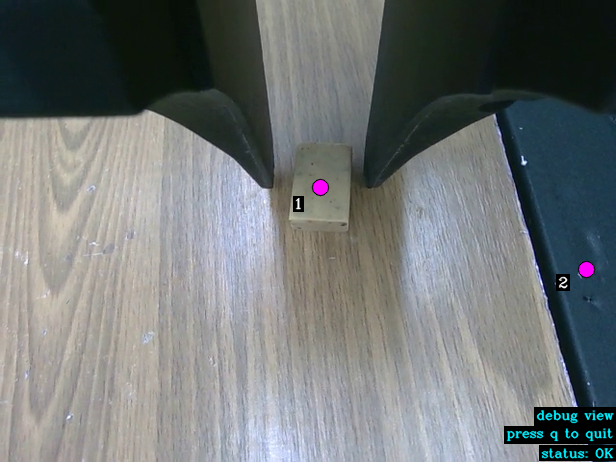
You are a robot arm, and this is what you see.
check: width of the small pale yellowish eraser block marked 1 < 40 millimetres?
Yes.
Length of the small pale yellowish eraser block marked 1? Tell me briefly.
Roughly 33 millimetres.
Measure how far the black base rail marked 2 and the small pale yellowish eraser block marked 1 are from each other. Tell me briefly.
It comes to 101 millimetres.
